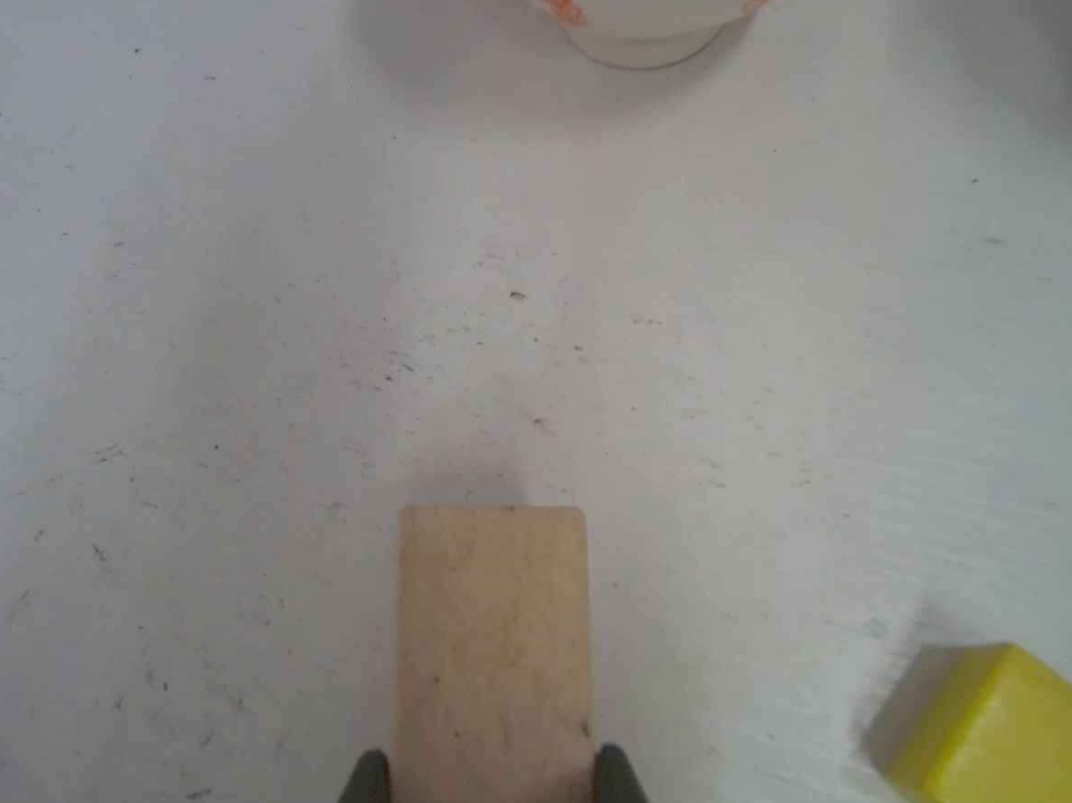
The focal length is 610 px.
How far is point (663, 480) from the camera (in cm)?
13.3
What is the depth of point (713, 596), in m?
0.12
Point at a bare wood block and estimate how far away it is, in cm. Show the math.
Position in the image: (492, 698)
Opposite edges: (395, 718), (589, 718)
Span in the image = 589 − 395 = 194 px
Actual span ≈ 2.7 cm
Depth = focal length × actual span ÷ span in the image = 610 × 2.7 ÷ 194 = 8.5 cm
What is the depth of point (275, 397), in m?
0.15
